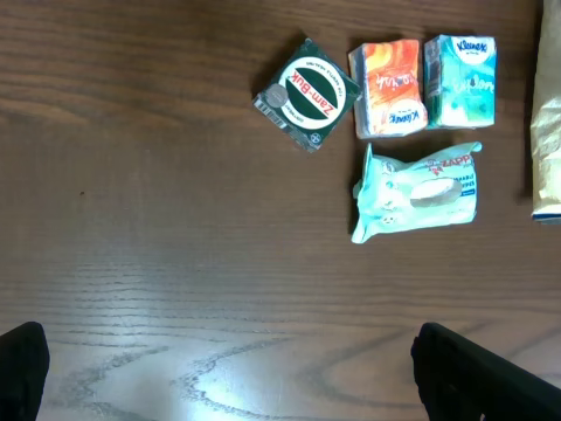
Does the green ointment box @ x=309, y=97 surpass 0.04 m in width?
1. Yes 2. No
1
